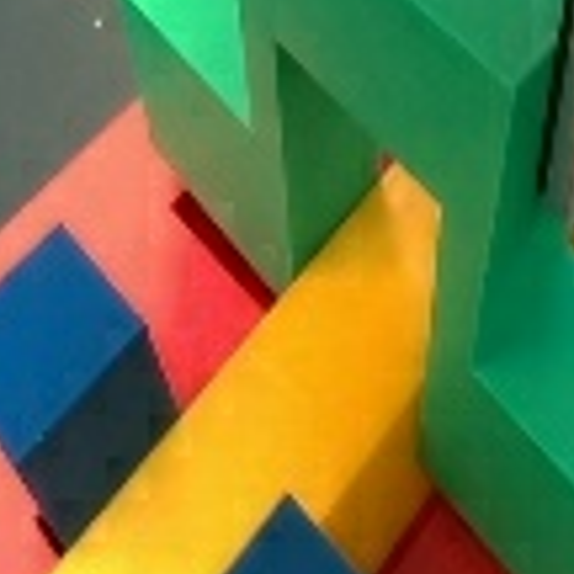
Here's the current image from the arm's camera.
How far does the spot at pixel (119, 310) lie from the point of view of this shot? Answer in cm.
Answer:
16.4 cm
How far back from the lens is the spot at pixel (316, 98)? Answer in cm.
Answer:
17.3 cm
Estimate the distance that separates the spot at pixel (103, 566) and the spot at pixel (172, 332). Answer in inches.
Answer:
2.7 in
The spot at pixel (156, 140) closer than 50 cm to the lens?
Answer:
yes
